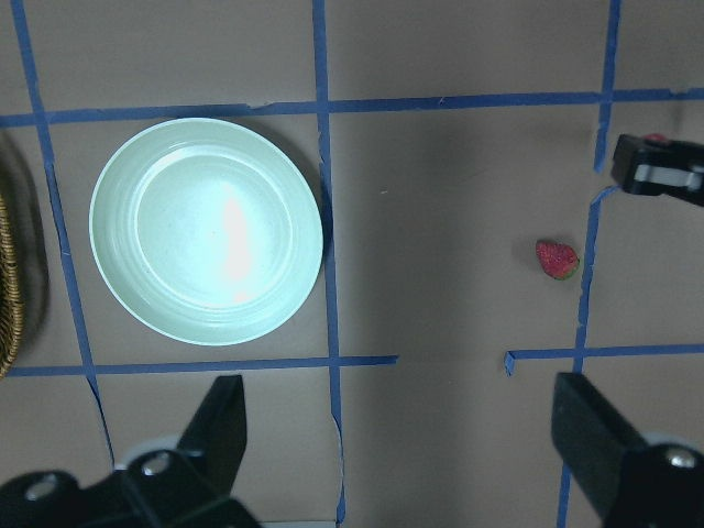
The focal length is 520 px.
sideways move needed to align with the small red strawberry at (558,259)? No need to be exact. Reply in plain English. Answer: The side offset from the fingertips to the small red strawberry at (558,259) works out to 6 inches to the right.
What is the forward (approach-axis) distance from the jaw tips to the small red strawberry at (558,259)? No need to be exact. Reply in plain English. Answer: The remaining forward travel before the fingers are even with the small red strawberry at (558,259) is 12 inches.
